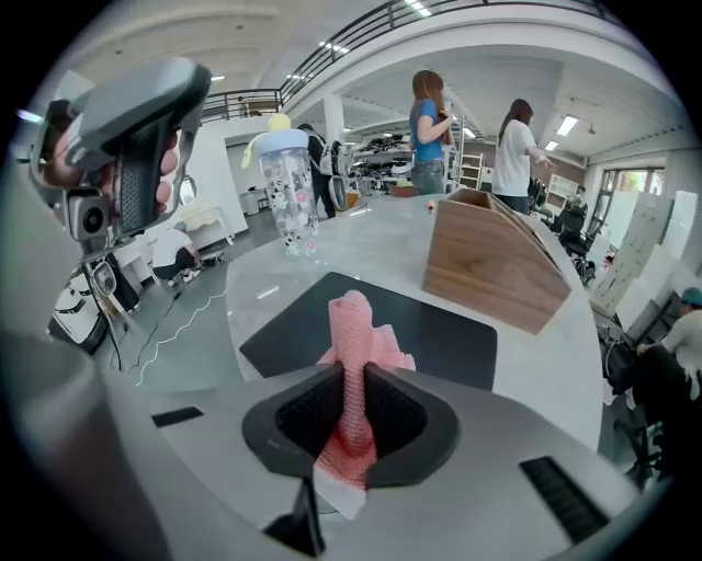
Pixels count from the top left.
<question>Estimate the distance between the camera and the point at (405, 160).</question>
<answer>around 207 cm</answer>
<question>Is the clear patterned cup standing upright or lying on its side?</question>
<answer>Standing upright</answer>
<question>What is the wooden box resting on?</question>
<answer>The wooden box is resting on the white table.</answer>
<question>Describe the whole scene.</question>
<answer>A gripper holds a pink cloth over a white table with a dark mat, a wooden box and a clear patterned cup on it. Another hand-held gripper is visible at the left. Several people are standing or crouching around a large, bright room with a railed upper level.</answer>
